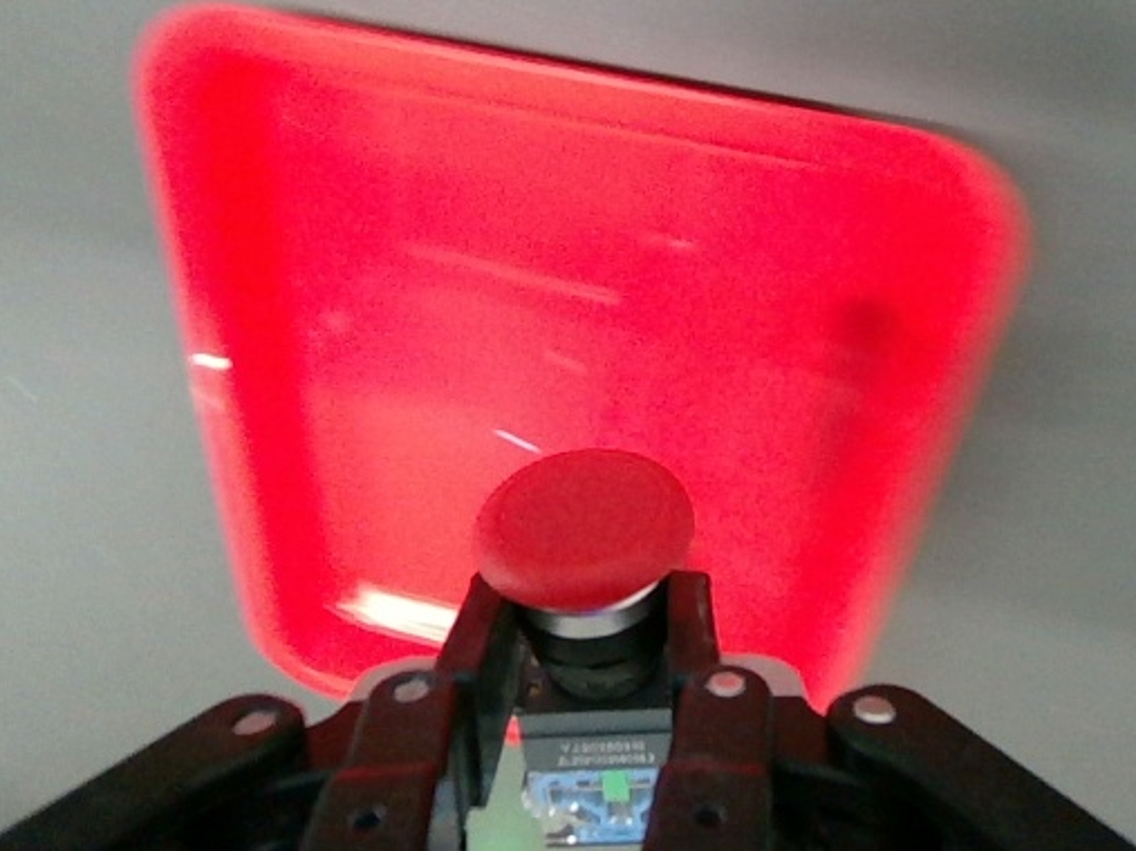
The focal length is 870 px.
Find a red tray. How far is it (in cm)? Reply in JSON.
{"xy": [464, 260], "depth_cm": 30.9}
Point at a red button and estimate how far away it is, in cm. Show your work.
Pixel: (583, 529)
Edges: (476, 530), (693, 530)
Size in pixels = 693 − 476 = 217 px
True size ≈ 3.8 cm
Distance from the camera = focal length × true size ÷ size in pixels = 870 × 3.8 ÷ 217 = 15.2 cm
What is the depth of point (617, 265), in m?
0.298
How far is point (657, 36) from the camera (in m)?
0.256
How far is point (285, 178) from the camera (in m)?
0.303
